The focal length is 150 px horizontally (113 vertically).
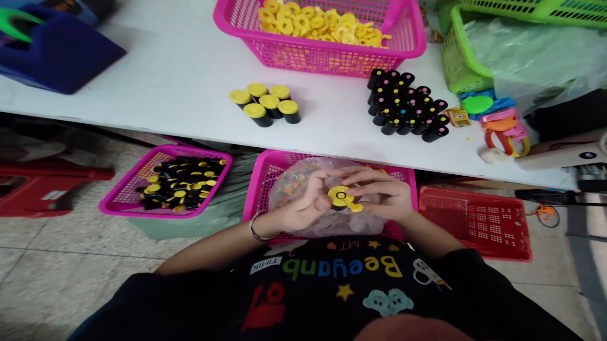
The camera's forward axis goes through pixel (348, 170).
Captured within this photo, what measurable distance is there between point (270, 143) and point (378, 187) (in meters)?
0.223

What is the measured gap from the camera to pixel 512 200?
2.932ft

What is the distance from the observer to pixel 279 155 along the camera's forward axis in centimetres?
33.9

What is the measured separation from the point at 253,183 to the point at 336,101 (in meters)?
0.282

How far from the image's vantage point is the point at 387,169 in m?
0.412

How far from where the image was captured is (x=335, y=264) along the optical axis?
0.221 meters

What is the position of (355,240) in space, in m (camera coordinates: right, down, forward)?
(0.013, 0.162, 0.264)

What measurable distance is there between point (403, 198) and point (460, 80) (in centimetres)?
38.0

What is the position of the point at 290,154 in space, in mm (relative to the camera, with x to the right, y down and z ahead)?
(-132, -49, 348)

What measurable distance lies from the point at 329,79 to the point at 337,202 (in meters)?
0.348

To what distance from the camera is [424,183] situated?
3.151ft

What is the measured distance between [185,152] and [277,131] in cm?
69.9

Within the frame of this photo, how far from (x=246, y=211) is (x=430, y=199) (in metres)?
1.114

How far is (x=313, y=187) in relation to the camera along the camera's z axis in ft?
0.620

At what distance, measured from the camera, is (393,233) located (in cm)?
34.6

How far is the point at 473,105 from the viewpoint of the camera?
0.341 meters

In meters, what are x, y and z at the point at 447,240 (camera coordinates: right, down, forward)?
(0.175, 0.161, 0.265)

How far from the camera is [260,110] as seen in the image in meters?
0.245
